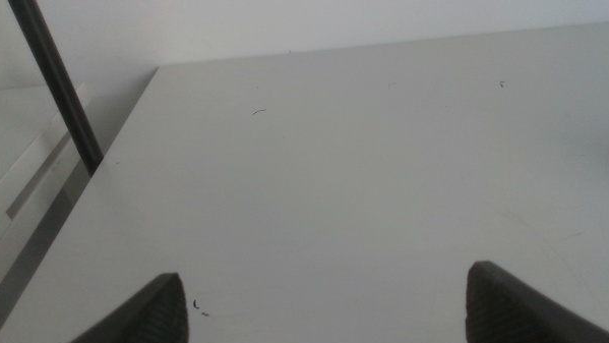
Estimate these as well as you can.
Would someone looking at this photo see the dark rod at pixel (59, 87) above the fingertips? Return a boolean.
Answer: True.
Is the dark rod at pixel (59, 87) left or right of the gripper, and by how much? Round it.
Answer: About 23 centimeters left.
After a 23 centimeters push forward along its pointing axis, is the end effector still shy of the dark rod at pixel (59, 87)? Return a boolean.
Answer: true
